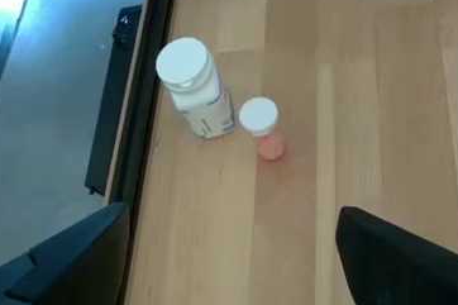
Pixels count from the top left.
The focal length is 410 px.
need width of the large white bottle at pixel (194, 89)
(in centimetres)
3.8 centimetres
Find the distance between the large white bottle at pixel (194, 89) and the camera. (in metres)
0.293 metres
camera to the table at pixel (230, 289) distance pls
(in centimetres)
30.3 centimetres
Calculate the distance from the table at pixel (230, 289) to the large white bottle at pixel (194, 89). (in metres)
0.149 metres
